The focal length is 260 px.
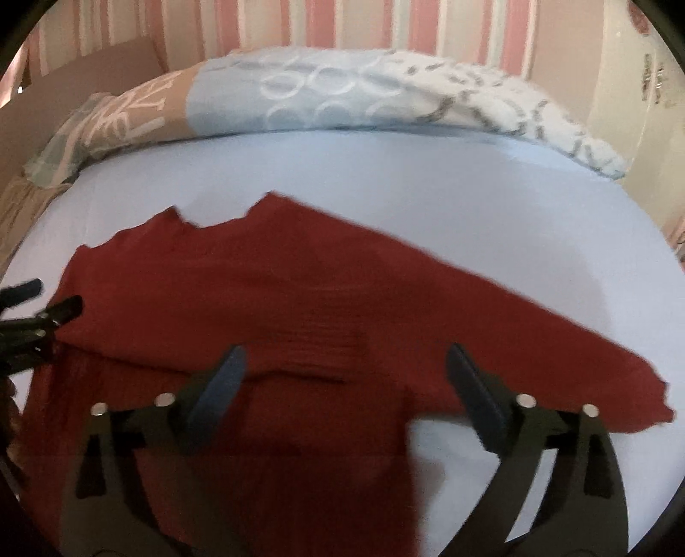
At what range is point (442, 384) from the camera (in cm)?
15.3

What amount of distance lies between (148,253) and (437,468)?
0.335 meters

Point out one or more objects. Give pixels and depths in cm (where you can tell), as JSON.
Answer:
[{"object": "ribbed cuff", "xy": [325, 338], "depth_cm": 17.5}, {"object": "cupboard", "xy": [642, 86]}]

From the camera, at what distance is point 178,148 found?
0.471 meters

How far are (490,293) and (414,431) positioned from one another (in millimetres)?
134

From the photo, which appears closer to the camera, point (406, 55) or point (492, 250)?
point (492, 250)

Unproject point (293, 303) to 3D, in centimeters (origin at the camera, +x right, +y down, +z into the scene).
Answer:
(-3.7, 2.3, 19.4)

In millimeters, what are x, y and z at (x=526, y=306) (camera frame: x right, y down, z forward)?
(166, 31, 195)

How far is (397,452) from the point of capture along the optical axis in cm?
12.6

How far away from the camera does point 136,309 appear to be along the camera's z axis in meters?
0.186

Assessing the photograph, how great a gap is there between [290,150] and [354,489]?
44.9 cm

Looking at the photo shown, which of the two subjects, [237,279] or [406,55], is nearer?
[237,279]

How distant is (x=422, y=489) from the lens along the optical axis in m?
0.116

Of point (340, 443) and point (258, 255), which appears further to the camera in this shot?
point (258, 255)

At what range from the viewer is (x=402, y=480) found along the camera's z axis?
0.116 metres

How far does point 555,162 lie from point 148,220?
780 mm

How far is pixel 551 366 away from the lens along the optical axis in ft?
0.509

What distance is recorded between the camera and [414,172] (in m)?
0.347
